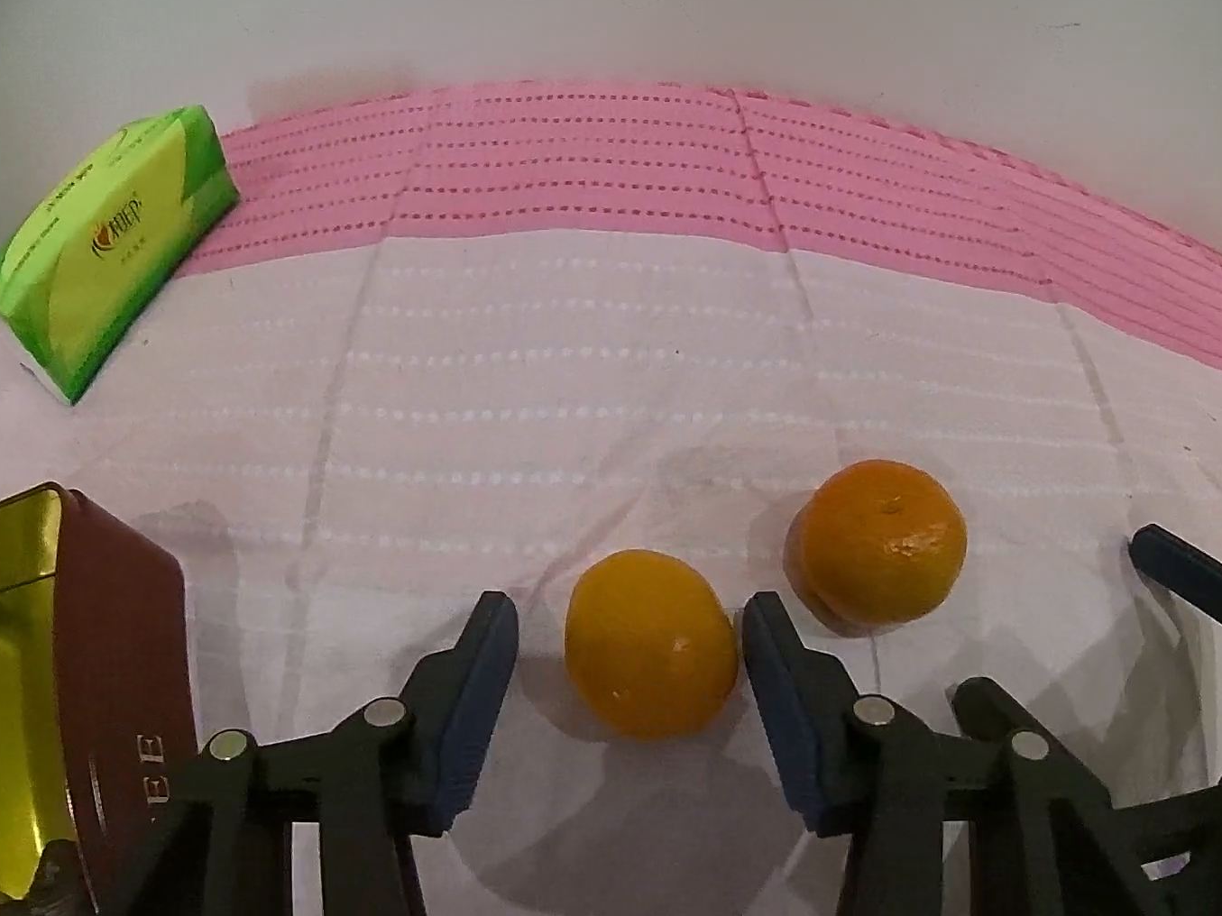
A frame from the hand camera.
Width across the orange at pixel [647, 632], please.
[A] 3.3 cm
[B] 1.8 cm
[A] 3.3 cm

